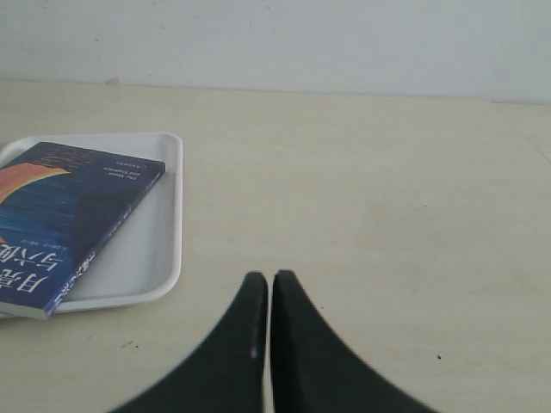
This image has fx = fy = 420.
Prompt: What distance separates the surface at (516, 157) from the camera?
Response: Depth: 53.2 cm.

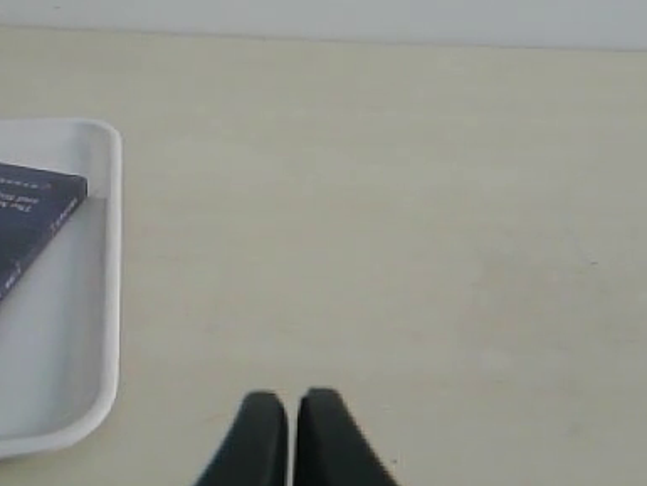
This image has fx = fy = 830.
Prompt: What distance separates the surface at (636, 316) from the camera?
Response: Depth: 41.1 cm.

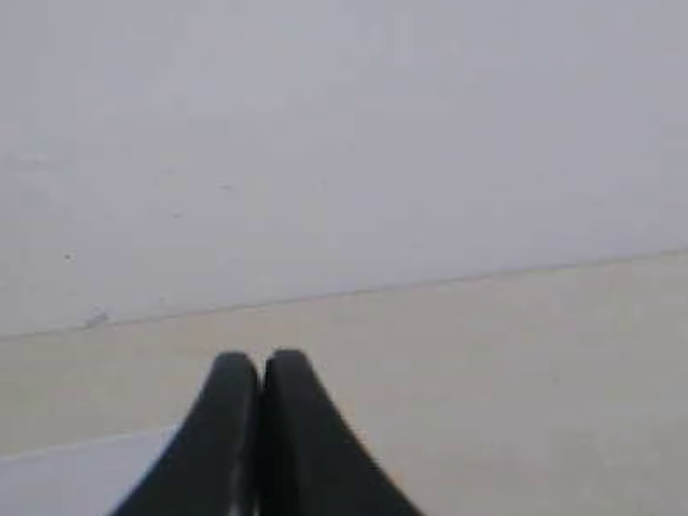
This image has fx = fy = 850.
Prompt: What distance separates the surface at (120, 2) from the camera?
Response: Depth: 60.6 cm.

